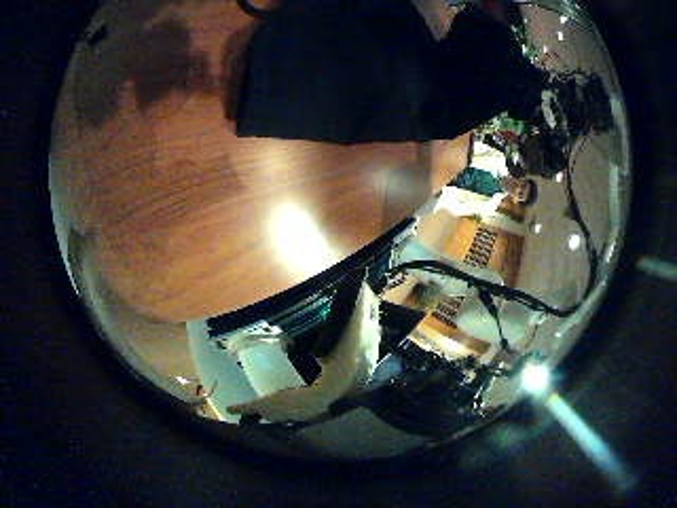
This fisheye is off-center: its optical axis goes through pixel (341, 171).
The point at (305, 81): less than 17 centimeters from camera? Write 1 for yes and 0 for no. 1
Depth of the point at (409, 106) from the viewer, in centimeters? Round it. 20 centimeters
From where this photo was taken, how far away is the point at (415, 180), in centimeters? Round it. 28 centimeters
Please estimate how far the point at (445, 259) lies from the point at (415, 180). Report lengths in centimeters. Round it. 27 centimeters
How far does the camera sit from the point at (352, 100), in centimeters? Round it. 14 centimeters
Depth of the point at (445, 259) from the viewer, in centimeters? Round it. 35 centimeters
